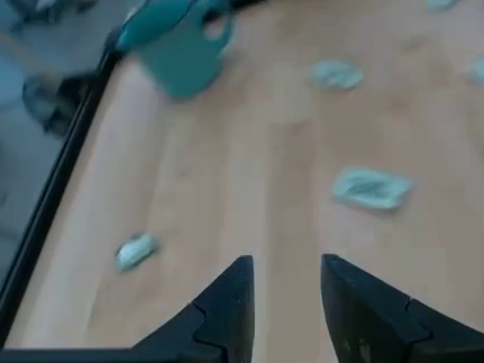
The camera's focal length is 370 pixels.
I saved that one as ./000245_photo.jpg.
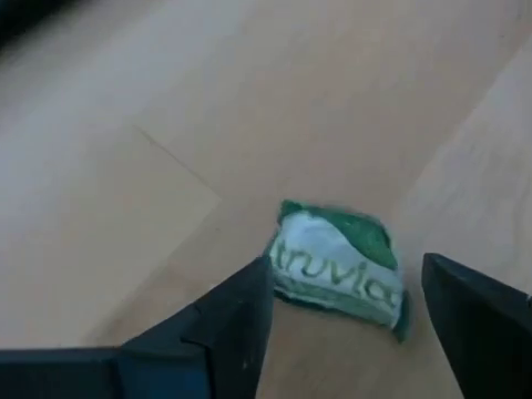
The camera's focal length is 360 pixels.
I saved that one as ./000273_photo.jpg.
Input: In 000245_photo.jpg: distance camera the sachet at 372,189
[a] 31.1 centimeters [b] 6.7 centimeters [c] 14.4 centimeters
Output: a
